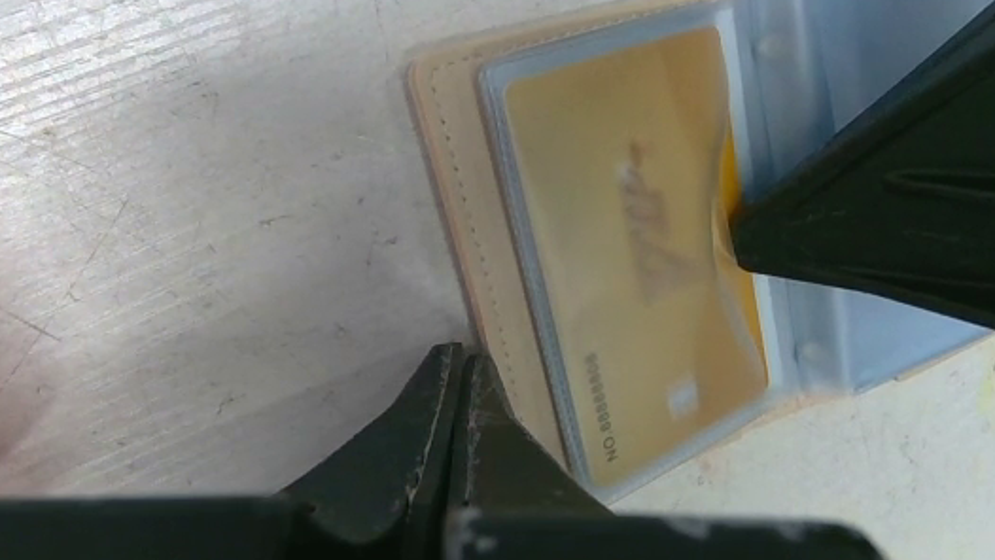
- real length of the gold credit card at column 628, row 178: 3.5 inches
